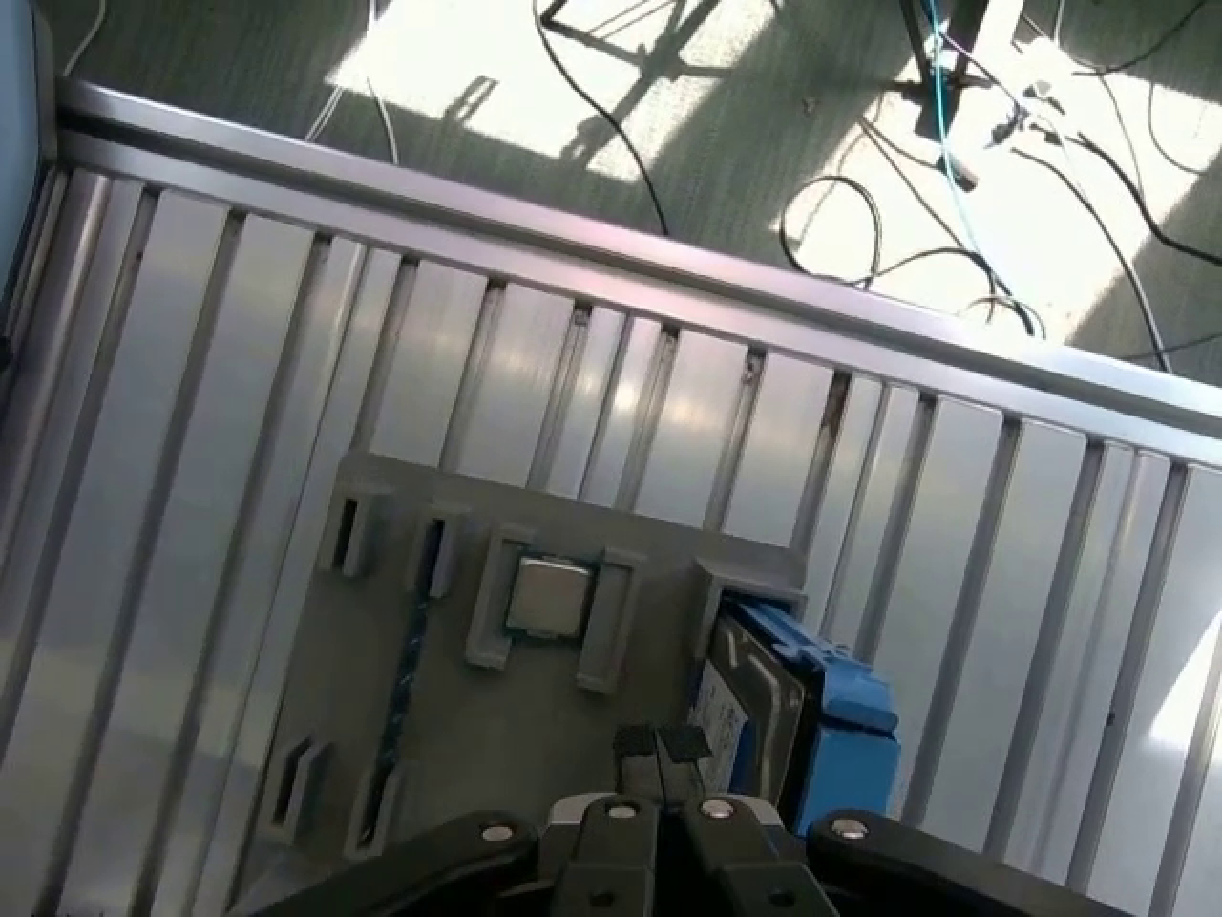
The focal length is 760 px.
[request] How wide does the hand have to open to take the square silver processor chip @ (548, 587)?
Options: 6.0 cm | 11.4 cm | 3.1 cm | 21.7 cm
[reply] 3.1 cm
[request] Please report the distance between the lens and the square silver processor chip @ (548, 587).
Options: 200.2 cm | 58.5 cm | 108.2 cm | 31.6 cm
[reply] 31.6 cm
